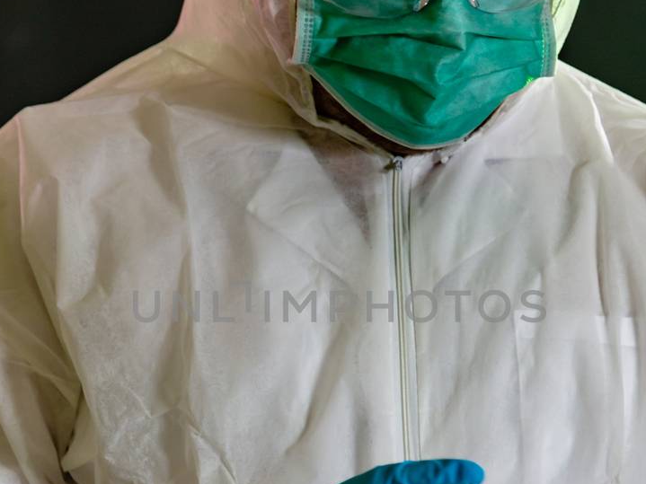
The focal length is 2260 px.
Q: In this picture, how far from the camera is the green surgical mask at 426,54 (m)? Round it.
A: 1.29
